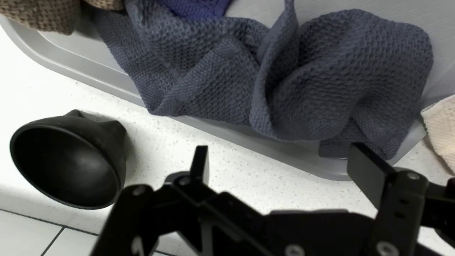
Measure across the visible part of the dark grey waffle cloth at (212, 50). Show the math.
Physical size ≈ 29.6 cm
Opposite edges: (94, 21), (419, 102)
Size in pixels = sqrt((419 - 94)^2 + (102 - 21)^2) = 335 px
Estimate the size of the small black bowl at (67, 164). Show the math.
Physical size ≈ 11.9 cm
Opposite edges: (10, 142), (125, 172)
Size in pixels = sqrt((125 - 10)^2 + (172 - 142)^2) = 119 px
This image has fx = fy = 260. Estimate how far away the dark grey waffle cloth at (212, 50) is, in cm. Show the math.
Depth = focal length * physical size / size in pixels = 260 * 29.6 / 335 = 23.0 cm
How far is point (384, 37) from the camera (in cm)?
17.8
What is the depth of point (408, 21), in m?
0.204
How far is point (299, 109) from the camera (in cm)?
19.9
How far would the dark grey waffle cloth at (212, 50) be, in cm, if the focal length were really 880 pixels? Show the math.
Depth = focal length * physical size / size in pixels = 880 * 29.6 / 335 = 77.8 cm
